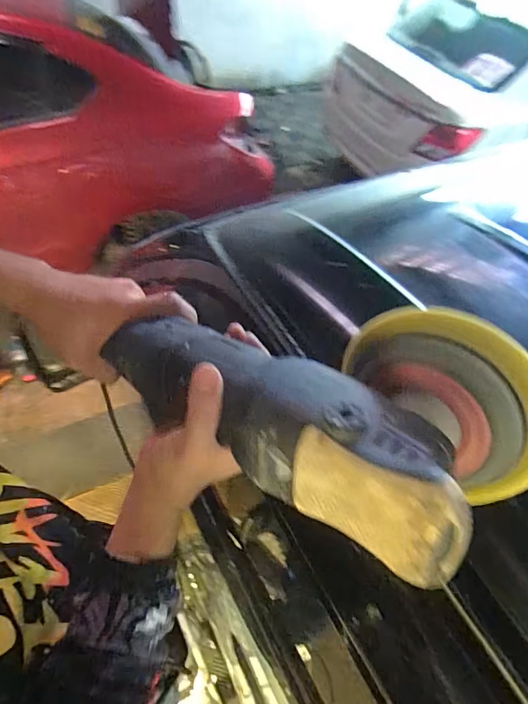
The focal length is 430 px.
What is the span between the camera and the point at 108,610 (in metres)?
0.29

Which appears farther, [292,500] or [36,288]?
[36,288]

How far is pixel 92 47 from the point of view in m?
2.13

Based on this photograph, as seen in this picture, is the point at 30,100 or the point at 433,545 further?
the point at 30,100

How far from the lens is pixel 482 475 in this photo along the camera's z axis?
298mm

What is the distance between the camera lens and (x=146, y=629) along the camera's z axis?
11.63 inches

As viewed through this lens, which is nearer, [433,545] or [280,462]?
[433,545]

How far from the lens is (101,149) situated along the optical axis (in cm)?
222.4

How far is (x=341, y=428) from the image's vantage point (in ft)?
0.77

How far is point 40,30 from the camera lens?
2195mm

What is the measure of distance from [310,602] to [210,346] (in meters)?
0.55

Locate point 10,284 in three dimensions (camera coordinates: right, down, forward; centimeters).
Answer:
(-21.6, -5.7, 36.5)

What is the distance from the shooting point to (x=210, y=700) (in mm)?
1320

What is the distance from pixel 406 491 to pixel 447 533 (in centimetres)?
2.6

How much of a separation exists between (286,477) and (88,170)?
7.836 ft

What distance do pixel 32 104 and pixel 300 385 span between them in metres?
2.45

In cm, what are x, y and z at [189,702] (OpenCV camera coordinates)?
(-22.7, 107.0, 130.3)

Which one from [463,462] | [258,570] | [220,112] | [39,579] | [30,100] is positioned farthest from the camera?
[220,112]

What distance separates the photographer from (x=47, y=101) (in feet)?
6.79

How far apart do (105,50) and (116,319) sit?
249.3 centimetres

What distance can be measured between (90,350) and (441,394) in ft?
0.93

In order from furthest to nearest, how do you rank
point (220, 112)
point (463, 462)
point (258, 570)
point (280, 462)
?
point (220, 112) > point (258, 570) > point (463, 462) > point (280, 462)

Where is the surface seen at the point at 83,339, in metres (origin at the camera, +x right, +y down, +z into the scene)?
(-0.154, -0.011, 0.367)
